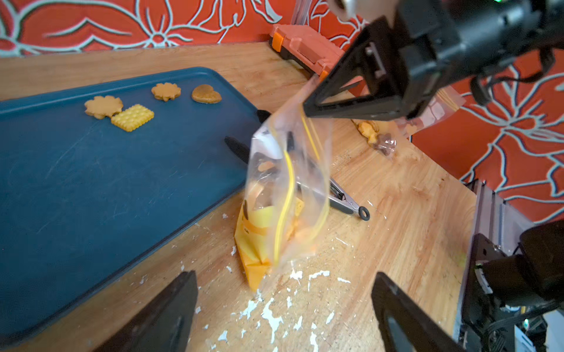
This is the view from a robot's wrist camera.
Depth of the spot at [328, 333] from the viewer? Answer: The camera is 22.4cm from the spot at [328, 333].
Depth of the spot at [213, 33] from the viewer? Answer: The camera is 53.6cm from the spot at [213, 33].
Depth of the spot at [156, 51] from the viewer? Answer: The camera is 42.3cm from the spot at [156, 51].
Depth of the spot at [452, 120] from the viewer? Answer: The camera is 53.5cm from the spot at [452, 120].
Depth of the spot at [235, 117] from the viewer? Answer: The camera is 37.7cm from the spot at [235, 117].
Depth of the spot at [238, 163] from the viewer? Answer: The camera is 31.6cm from the spot at [238, 163].
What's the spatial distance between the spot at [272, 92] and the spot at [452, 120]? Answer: Roughly 48.9cm in a straight line.
